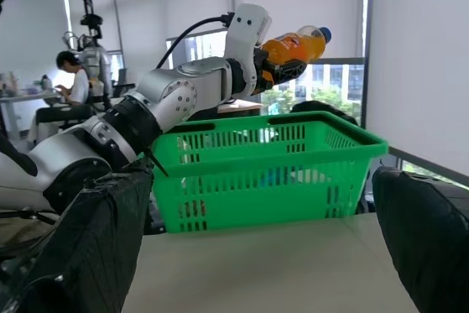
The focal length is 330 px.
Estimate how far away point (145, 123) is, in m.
0.343
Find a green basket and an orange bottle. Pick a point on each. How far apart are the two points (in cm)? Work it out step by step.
Green basket: at (231, 188), depth ≈ 52.4 cm
Orange bottle: at (304, 45), depth ≈ 45.9 cm
Offset across the image ≈ 22.8 cm
Depth offset = 52.4 − 45.9 = 6.5 cm
Total distance = √(offset across the image² + depth offset²) = √(22.8² + 6.5²) = 23.7 cm
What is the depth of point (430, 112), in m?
0.911
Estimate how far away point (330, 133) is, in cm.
68.6
